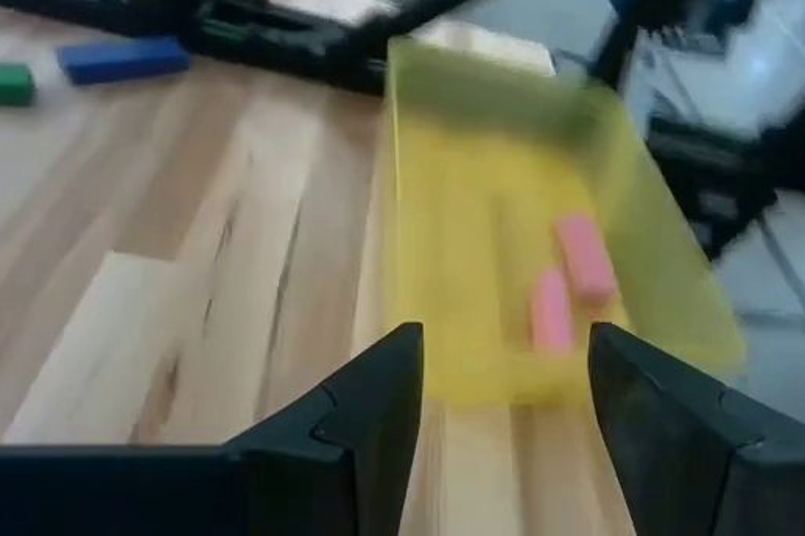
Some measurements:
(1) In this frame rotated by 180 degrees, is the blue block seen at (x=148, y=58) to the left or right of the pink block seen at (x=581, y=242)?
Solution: right
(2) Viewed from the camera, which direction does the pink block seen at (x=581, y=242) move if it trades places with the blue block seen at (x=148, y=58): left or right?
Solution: left
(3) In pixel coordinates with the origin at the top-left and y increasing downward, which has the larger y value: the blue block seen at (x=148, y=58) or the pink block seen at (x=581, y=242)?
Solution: the pink block
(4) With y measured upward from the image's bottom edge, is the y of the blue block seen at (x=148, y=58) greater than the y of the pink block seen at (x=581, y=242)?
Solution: yes
